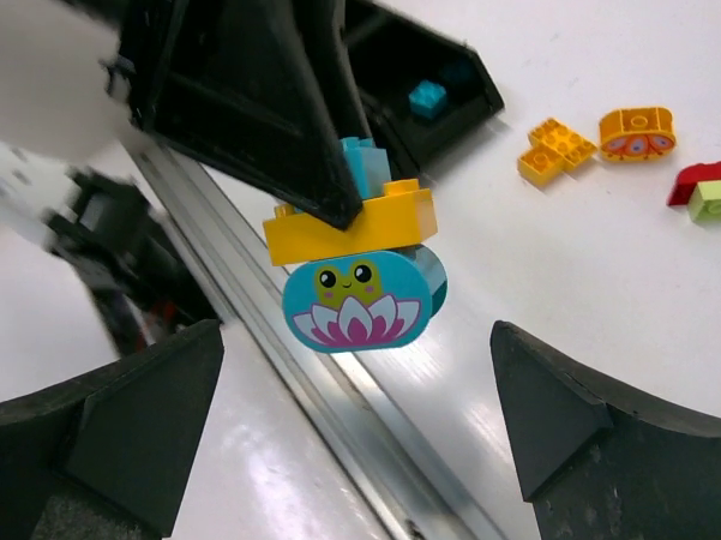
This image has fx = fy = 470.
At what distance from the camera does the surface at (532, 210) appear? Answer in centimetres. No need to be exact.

Approx. 45 centimetres.

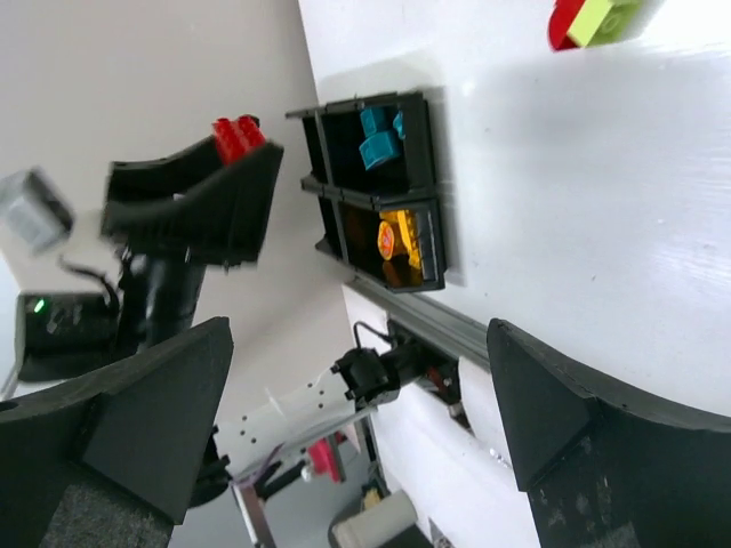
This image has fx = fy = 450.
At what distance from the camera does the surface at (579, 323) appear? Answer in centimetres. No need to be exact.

Approx. 43 centimetres.

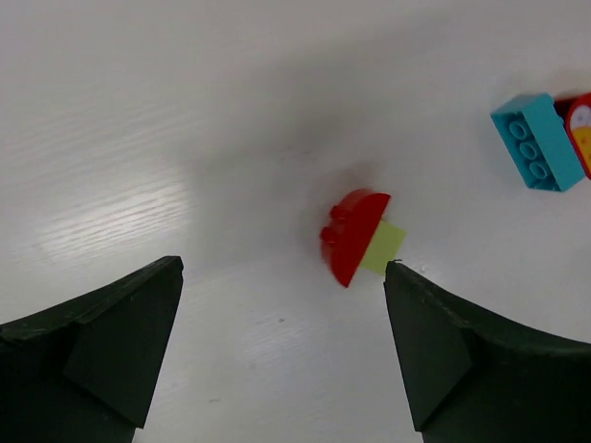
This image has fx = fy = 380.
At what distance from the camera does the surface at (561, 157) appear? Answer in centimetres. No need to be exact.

Approx. 24 centimetres.

